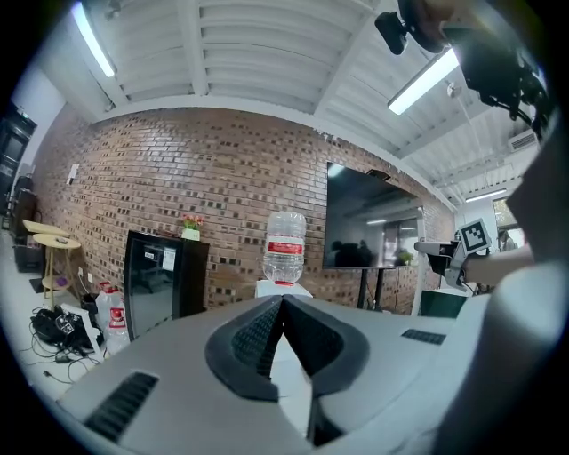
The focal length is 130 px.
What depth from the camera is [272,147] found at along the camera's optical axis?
1.225m

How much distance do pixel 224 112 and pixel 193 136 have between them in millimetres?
450

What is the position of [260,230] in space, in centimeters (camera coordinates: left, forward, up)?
(20.7, 109.3, -5.4)

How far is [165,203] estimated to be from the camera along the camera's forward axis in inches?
36.08

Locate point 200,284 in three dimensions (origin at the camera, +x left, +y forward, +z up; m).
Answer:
(0.607, 0.813, -0.433)

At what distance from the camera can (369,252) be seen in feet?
2.839

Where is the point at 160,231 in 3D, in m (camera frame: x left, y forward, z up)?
(1.045, 0.878, -0.062)

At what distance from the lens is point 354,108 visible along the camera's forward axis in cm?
139.3

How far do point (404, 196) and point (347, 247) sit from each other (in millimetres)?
907

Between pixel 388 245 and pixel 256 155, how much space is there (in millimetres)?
1394

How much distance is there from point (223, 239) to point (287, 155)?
0.994 metres

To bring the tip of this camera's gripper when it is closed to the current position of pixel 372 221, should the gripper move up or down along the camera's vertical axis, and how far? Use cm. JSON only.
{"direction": "up", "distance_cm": 7.1}

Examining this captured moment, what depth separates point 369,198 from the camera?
92.9 cm

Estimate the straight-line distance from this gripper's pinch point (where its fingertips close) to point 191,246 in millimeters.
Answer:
754

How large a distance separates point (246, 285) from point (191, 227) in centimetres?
61.4

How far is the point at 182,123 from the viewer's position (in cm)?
102.2

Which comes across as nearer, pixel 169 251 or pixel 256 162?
pixel 169 251

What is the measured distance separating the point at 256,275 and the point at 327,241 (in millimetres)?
629

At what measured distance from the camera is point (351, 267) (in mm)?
818

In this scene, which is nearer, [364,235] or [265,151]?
[364,235]

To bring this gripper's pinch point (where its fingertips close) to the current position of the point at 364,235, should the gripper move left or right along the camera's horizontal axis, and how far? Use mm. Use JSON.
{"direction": "right", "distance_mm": 554}

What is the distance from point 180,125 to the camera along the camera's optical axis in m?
1.015

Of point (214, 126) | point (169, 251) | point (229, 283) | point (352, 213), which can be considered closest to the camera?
point (169, 251)

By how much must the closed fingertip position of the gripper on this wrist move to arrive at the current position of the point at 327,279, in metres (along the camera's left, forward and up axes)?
(-0.383, 1.068, -0.469)

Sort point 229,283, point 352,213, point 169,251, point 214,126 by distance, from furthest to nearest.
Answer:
1. point 214,126
2. point 229,283
3. point 352,213
4. point 169,251

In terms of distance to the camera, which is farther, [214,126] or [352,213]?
[214,126]

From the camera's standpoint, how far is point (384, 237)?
3.021 feet
